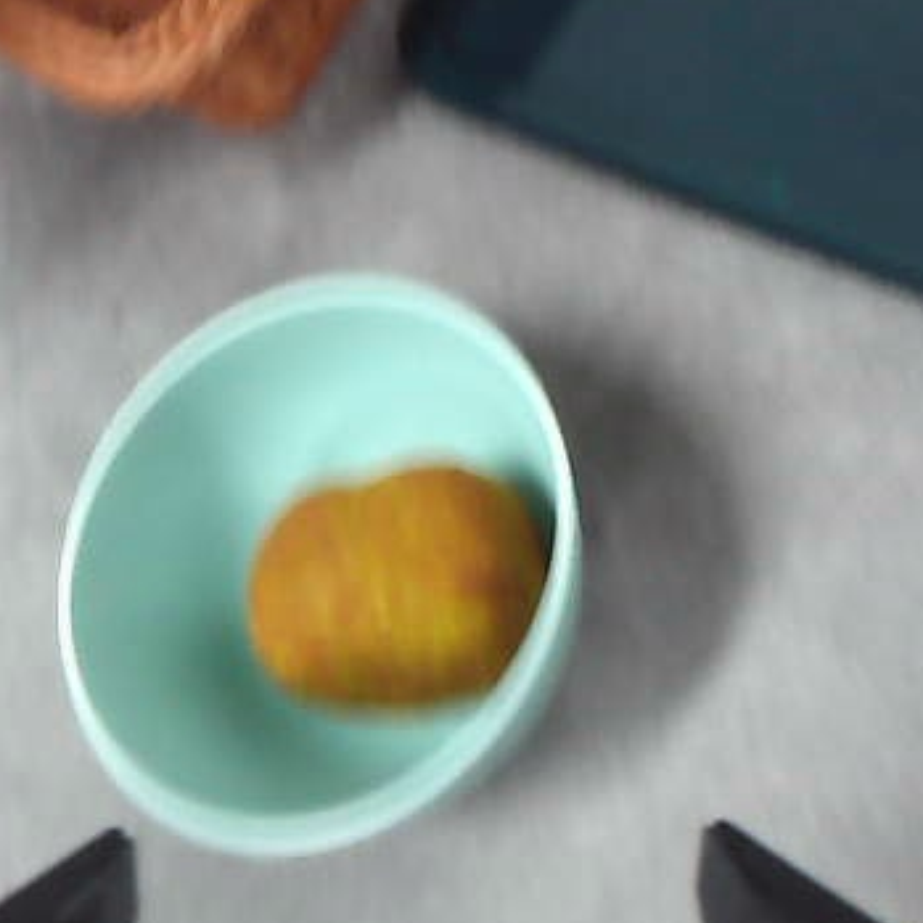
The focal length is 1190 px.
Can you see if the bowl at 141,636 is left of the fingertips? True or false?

true

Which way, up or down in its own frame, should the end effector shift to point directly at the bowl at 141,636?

down

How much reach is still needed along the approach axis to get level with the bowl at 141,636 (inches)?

around 6.0 in

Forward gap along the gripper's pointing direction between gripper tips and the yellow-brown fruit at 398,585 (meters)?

around 0.123 m

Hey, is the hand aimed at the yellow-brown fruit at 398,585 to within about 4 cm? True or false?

true

